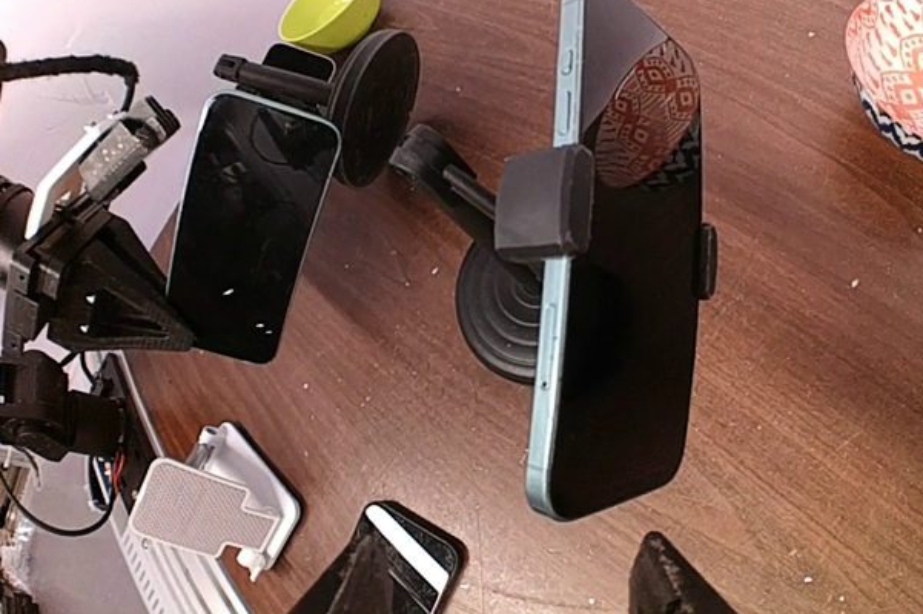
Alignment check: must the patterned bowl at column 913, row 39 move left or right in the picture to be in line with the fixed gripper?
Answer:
Left
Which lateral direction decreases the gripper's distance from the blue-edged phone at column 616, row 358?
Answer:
Right
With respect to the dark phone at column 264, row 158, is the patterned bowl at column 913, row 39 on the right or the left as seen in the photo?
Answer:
Right
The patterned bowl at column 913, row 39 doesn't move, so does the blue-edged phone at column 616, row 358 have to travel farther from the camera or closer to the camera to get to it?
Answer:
Farther
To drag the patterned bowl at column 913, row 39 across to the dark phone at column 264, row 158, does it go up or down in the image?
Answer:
Down
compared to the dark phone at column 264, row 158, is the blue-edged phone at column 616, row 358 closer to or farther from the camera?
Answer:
Closer
